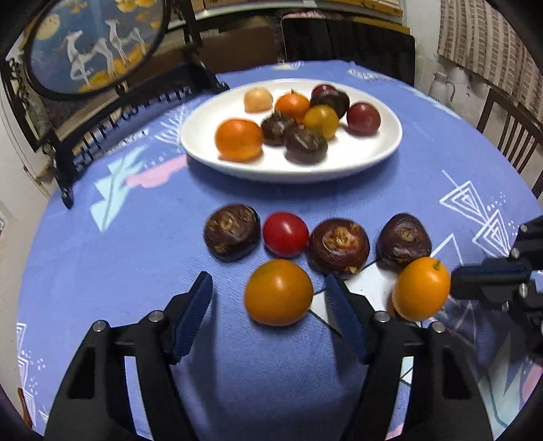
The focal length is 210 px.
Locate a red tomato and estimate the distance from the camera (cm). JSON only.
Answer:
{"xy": [286, 233], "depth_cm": 12.7}

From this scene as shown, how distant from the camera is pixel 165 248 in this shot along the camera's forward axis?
6.18 inches

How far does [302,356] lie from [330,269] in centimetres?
5.5

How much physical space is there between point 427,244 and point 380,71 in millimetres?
1523

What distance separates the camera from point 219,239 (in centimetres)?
13.3

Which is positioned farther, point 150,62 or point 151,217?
point 150,62

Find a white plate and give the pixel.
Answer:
(387, 149)

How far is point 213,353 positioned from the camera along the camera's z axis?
107 millimetres

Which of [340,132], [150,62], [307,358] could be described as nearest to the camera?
[307,358]

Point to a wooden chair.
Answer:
[509,135]

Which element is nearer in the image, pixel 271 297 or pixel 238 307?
pixel 271 297

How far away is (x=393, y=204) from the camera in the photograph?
0.157 m

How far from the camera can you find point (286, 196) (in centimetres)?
17.4

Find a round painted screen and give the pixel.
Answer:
(95, 44)

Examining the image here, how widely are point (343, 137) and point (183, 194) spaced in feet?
0.599

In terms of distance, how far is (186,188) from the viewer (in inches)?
7.71

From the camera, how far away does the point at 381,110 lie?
8.24 inches

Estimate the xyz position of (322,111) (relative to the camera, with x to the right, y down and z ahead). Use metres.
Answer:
(0.056, -0.114, 0.187)

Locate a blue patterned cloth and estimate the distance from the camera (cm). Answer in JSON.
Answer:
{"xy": [118, 271], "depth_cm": 14.8}

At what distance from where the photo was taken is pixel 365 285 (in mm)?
122

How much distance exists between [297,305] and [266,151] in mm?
157

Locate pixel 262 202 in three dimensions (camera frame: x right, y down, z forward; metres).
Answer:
(-0.005, -0.017, 0.173)
